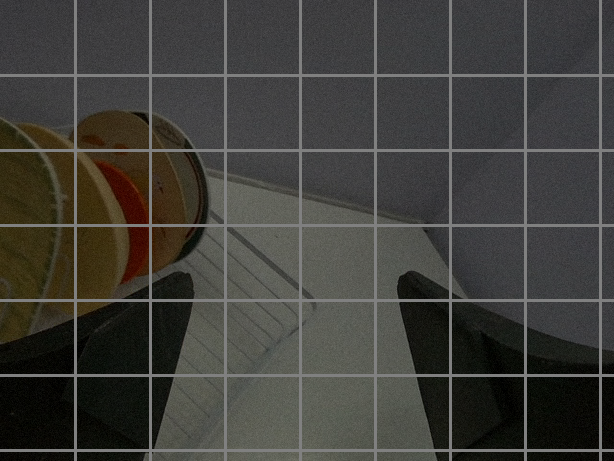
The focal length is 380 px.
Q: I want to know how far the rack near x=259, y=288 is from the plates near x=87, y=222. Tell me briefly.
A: Looks like 30.0 cm.
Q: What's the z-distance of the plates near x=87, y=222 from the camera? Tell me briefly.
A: It's about 34.6 cm away.
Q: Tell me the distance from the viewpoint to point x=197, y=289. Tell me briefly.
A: About 54.1 cm.
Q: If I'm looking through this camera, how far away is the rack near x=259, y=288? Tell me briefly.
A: Its depth is about 60.1 cm.
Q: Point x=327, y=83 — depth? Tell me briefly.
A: It's 71.1 cm away.
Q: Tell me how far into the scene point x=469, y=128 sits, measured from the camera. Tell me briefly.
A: Its depth is about 89.8 cm.
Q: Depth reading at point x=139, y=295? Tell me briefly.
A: It's roughly 11.2 cm from the lens.
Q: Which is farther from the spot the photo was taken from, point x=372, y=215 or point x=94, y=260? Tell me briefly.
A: The farther one is point x=372, y=215.
